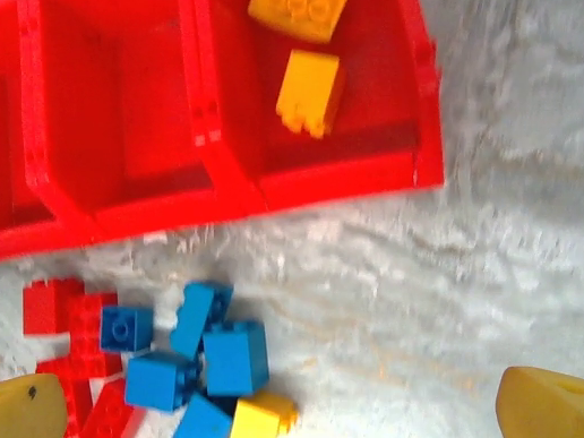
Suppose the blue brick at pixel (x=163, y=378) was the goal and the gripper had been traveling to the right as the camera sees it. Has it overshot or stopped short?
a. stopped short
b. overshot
b
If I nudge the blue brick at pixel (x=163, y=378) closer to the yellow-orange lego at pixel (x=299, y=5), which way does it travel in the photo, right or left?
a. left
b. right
b
